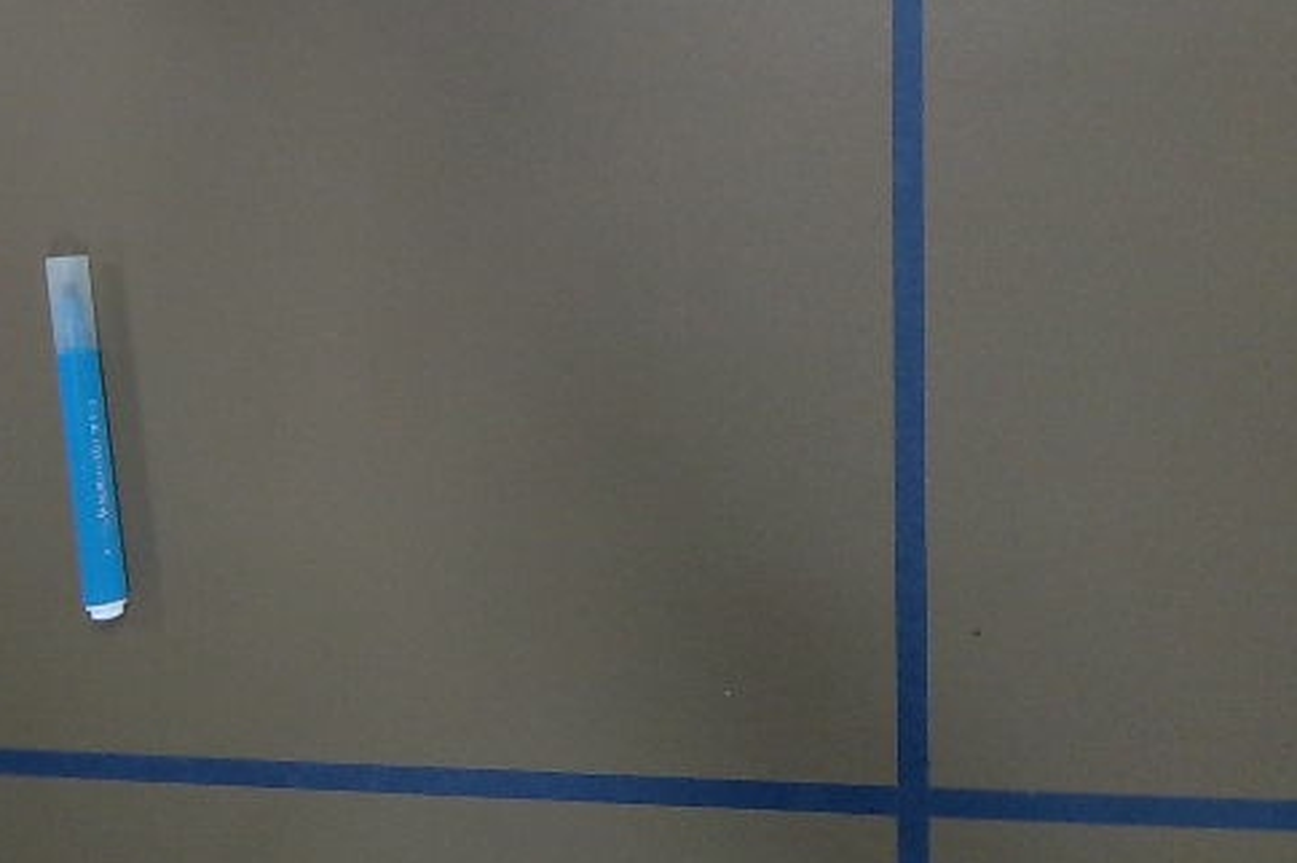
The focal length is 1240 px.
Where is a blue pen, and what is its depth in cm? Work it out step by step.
Pixel: (68, 274)
Endpoints: (66, 259), (108, 618)
Apparent size = √((108 - 66)² + (618 - 259)²) = 361 px
Actual size ≈ 13.2 cm
Distance = focal length · actual size / apparent size = 1240 · 13.2 / 361 = 45.3 cm
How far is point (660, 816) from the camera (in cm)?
42.8
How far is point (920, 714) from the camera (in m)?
0.415
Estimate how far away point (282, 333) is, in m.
0.452
